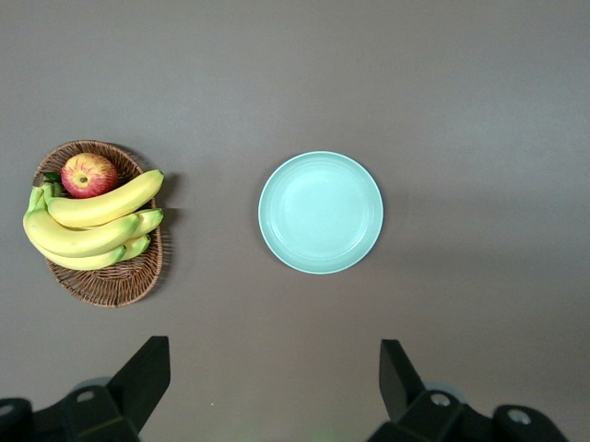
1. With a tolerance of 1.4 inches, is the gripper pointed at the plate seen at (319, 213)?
No.
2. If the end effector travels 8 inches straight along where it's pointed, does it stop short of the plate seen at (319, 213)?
Yes.
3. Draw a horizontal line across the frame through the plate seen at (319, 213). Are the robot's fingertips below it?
Yes.
